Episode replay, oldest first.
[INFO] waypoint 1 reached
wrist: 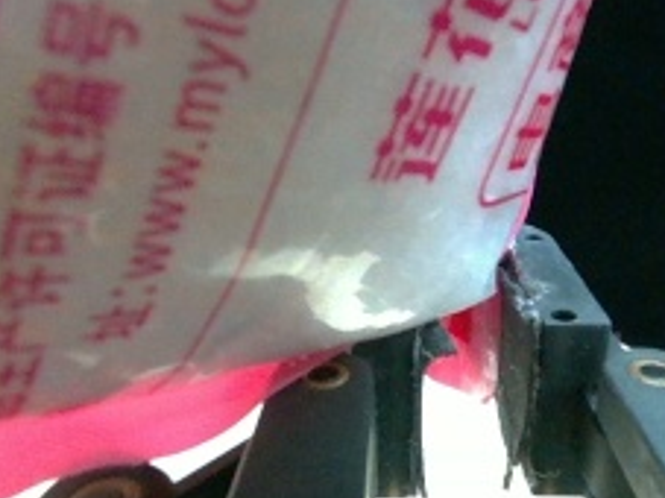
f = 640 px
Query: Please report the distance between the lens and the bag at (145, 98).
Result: around 4.7 cm
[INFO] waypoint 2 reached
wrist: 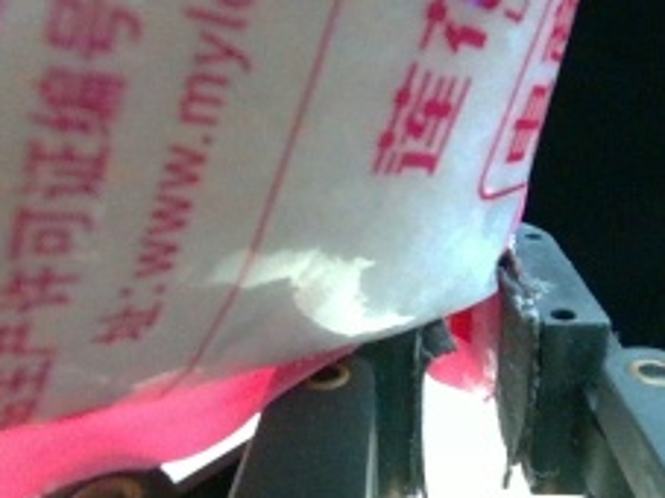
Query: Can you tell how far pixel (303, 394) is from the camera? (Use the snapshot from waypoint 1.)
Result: around 7.1 cm
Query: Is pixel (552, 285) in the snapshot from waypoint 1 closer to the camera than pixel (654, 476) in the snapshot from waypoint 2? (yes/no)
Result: no
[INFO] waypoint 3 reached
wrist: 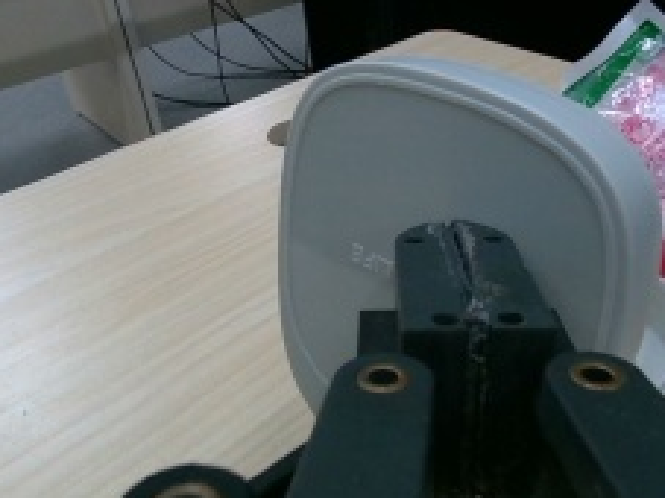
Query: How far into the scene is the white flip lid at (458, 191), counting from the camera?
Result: around 11.7 cm
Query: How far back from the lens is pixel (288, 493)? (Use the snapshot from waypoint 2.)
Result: around 5.6 cm
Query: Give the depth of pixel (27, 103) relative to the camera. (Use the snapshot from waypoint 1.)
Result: around 4.3 cm
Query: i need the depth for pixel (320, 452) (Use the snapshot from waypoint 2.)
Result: around 6.1 cm
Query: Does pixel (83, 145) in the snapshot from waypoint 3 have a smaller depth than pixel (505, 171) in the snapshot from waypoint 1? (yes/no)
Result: no
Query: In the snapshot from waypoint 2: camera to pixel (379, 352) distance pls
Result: around 7.9 cm
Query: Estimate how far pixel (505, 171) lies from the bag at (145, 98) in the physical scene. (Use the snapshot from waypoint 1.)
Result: around 4.2 cm
